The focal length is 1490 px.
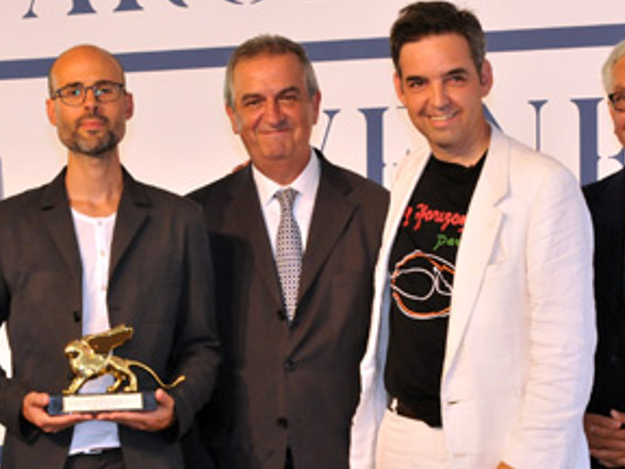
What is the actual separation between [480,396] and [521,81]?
1.92 m

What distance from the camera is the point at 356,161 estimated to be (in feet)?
16.9

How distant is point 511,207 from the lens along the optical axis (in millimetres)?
3343

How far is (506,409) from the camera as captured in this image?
3.31 meters

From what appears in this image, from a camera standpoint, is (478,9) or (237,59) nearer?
(237,59)

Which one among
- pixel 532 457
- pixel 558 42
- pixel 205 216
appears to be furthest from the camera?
pixel 558 42

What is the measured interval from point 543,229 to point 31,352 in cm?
125

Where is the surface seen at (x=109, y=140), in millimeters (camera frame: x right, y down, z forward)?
(-498, -232, 3632)

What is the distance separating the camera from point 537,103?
496cm

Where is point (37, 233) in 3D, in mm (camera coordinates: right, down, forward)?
(-673, -3, 3620)

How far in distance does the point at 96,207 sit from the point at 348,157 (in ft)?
5.32

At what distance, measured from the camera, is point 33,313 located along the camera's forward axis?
141 inches

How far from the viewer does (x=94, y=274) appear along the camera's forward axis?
142 inches

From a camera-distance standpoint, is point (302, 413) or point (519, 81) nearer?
point (302, 413)

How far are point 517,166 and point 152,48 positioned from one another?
2.27 m

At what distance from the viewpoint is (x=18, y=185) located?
5.52 meters

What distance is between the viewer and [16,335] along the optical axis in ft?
11.8

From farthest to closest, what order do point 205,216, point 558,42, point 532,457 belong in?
1. point 558,42
2. point 205,216
3. point 532,457

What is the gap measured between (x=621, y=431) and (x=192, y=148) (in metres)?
2.17

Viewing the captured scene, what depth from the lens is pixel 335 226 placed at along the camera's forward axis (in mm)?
3773

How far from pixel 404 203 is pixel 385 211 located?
0.82 feet

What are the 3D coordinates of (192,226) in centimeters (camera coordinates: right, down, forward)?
(-30, -2, 368)

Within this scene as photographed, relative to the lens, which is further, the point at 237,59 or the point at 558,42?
the point at 558,42
